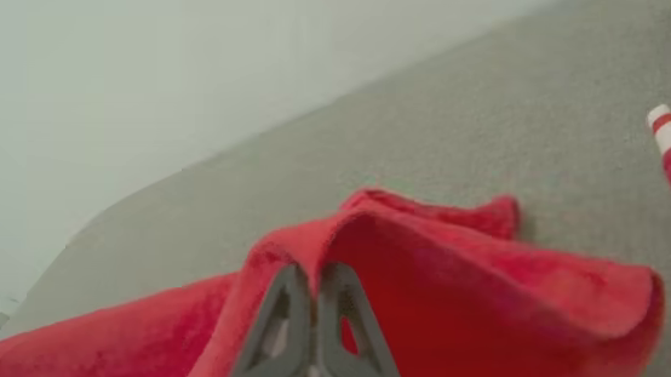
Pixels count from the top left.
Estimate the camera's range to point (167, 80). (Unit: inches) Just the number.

29.0

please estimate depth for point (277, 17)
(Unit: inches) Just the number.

25.9

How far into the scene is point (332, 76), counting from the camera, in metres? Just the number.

0.680

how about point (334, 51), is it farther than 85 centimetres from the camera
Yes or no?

No.

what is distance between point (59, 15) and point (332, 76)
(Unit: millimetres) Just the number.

328

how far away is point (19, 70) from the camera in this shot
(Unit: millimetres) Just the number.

784

